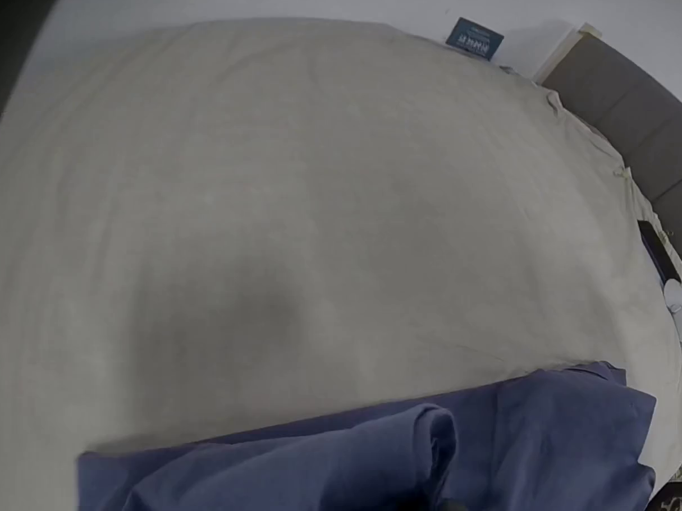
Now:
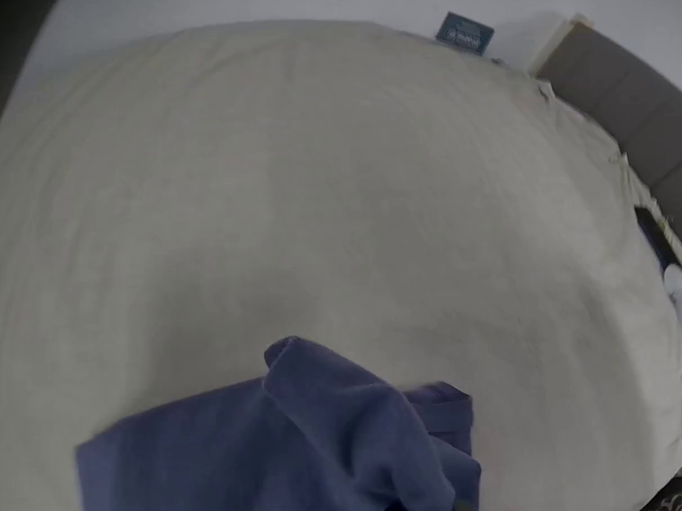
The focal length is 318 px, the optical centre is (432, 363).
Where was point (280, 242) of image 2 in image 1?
[323, 255]
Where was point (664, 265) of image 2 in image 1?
[664, 279]
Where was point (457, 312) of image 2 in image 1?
[490, 329]
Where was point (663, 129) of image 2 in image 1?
[667, 145]
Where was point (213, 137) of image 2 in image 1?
[241, 137]
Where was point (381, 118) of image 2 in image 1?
[407, 128]
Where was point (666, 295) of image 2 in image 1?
[665, 308]
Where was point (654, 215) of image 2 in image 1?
[656, 229]
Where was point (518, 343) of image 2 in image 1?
[542, 358]
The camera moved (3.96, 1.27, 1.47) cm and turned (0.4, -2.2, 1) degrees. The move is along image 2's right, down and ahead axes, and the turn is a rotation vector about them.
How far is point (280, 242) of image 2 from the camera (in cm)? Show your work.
In image 1: (323, 255)
Lens distortion: too large to triangulate
Depth: about 21.0 cm
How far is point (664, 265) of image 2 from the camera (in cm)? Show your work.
In image 1: (664, 279)
Lens distortion: too large to triangulate
Depth: about 49.3 cm
